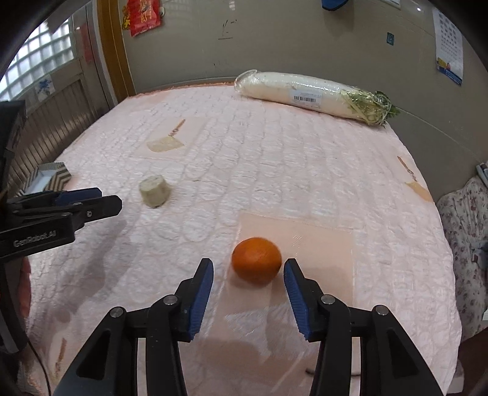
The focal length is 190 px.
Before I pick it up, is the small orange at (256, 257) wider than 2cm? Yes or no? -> Yes
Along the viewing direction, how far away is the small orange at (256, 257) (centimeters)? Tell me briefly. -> Approximately 11.5cm.
